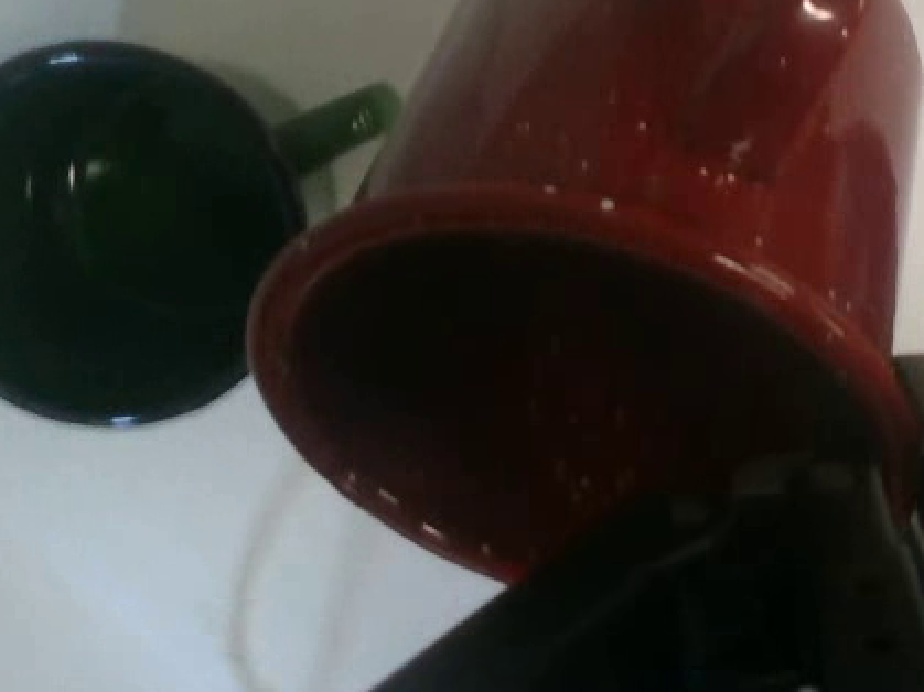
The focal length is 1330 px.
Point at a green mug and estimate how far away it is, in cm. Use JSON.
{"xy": [95, 234], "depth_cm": 38.0}
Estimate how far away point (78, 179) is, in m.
0.378
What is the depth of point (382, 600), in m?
0.404
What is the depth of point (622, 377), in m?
0.230
